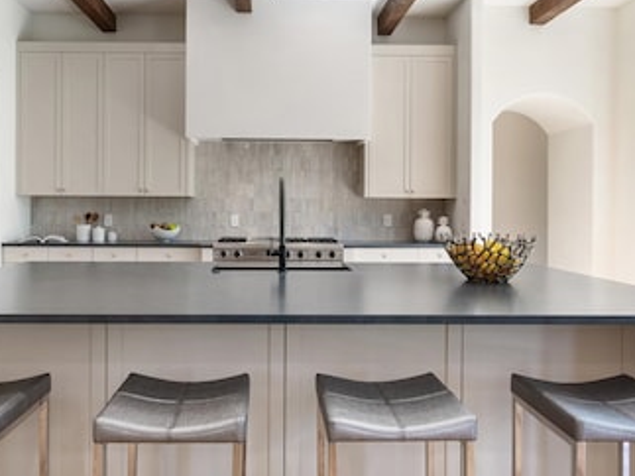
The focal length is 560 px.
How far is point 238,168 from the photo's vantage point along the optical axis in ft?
16.1

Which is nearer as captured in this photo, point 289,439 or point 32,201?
point 289,439

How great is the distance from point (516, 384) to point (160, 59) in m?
3.82

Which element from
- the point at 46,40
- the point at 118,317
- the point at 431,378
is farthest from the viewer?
the point at 46,40

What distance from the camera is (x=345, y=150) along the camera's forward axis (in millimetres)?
4977

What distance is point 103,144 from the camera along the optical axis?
446 centimetres

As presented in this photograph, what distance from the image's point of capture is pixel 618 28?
4.75 m

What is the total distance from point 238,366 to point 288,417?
25 centimetres

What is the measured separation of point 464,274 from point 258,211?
2.91m

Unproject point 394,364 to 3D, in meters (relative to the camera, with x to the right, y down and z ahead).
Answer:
(0.25, 0.43, 1.96)

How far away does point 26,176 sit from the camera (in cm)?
442

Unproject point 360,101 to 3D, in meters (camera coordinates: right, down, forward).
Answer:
(0.32, -1.08, 4.33)

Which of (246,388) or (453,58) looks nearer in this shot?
(246,388)

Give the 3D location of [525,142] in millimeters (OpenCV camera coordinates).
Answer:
(2160, -1020, 5998)

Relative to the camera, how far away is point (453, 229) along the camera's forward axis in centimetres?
479

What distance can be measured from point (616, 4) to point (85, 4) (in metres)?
4.28

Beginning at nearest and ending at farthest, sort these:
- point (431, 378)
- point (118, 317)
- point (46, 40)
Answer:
point (118, 317) → point (431, 378) → point (46, 40)

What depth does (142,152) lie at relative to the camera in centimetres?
451

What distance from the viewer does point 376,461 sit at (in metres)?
2.01

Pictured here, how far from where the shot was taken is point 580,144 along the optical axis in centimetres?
505

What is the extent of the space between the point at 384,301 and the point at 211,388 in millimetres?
581

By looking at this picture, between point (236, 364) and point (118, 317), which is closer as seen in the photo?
point (118, 317)

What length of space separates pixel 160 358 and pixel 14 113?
346cm
